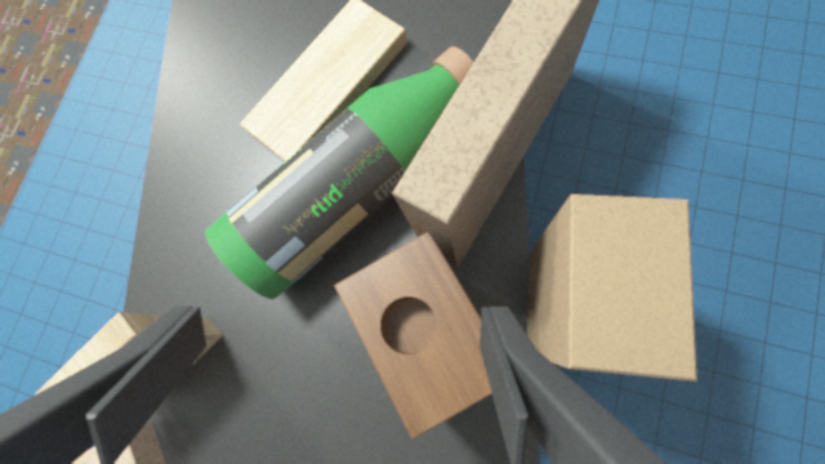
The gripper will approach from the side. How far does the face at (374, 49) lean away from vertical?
about 89°
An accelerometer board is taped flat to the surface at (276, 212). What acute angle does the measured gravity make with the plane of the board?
about 82°
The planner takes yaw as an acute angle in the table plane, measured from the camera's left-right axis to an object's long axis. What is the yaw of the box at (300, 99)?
about 50°
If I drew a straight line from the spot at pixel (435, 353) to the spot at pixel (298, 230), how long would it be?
about 10 centimeters
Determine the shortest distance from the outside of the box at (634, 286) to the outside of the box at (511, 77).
about 3 centimeters
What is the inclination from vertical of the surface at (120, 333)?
about 89°
